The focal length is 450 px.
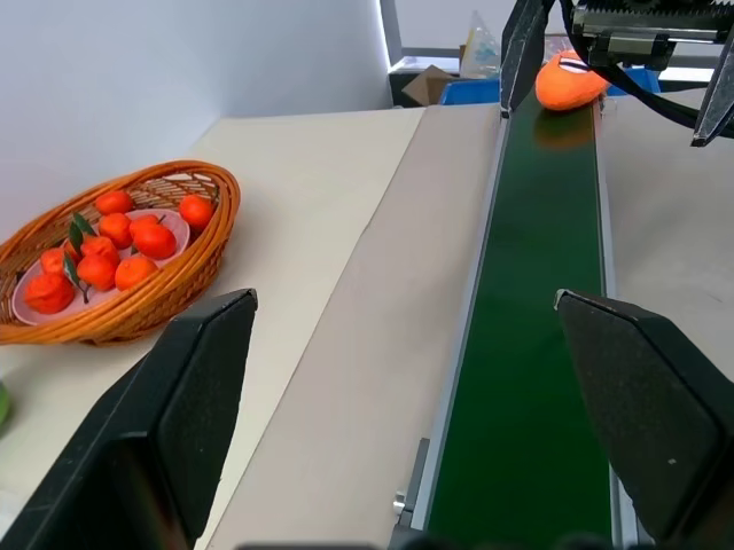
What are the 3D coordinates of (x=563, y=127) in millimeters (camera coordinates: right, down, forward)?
(182, -139, 416)

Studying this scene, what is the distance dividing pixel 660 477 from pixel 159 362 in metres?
0.079

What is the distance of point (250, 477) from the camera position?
0.304 meters

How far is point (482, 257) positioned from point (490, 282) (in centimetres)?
2.4

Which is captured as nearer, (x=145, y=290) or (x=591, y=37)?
(x=591, y=37)

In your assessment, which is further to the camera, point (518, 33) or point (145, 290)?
point (145, 290)

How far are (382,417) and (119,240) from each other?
0.348 meters

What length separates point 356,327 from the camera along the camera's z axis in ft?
1.239

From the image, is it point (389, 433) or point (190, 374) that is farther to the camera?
point (389, 433)

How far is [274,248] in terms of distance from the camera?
0.477 meters

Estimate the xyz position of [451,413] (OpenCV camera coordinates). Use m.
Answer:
(0.042, 0.067, 0.224)

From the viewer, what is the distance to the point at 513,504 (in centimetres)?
18.8

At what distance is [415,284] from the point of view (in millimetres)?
398

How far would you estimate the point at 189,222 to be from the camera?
18.16 inches

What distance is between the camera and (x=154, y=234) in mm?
448

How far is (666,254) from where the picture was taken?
356 millimetres

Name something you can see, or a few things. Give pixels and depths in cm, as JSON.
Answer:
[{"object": "toy", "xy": [571, 80], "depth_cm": 41.9}]

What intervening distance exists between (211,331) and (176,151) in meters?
0.715
